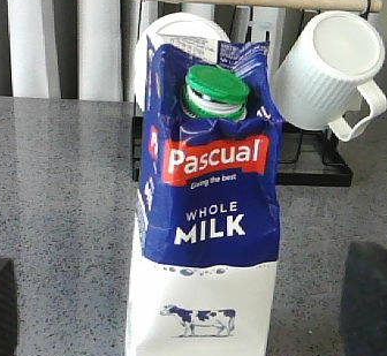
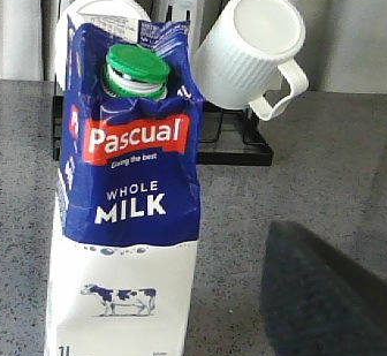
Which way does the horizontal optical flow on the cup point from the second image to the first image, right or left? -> right
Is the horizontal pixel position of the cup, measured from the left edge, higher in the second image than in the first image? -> no
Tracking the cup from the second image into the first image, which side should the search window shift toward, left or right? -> right
